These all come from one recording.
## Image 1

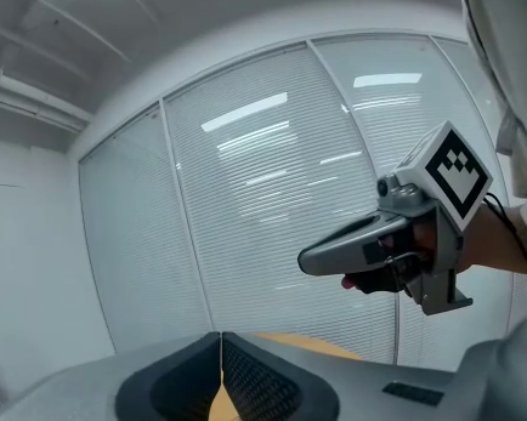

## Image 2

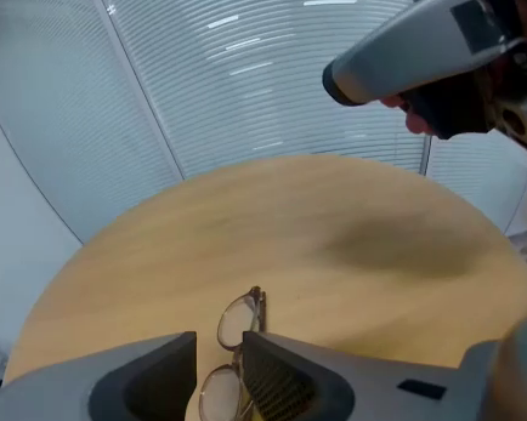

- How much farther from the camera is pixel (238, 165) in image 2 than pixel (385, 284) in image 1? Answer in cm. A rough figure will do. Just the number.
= 51
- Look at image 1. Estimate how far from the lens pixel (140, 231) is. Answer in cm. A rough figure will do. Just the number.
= 107
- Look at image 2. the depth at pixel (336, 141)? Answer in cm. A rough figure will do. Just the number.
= 71
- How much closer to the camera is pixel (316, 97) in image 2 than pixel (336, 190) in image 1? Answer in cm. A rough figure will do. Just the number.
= 36
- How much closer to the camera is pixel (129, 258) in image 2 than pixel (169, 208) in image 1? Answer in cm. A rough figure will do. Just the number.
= 77
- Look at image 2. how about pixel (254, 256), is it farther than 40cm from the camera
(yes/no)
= no
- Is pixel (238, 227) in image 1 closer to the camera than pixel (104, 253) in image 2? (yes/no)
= no
